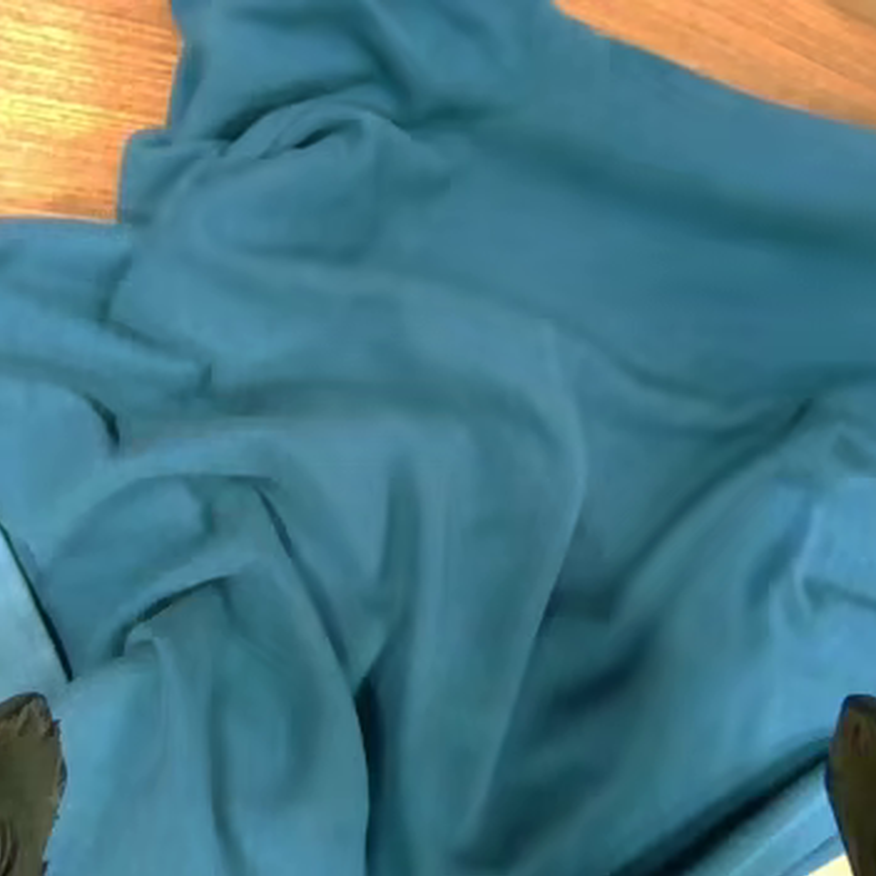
Is the blue garment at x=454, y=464 beyond where the jaws end up after a 10 cm advance along their pointing direction? yes
Does the ray from the fingers go within 3 cm of the blue garment? no
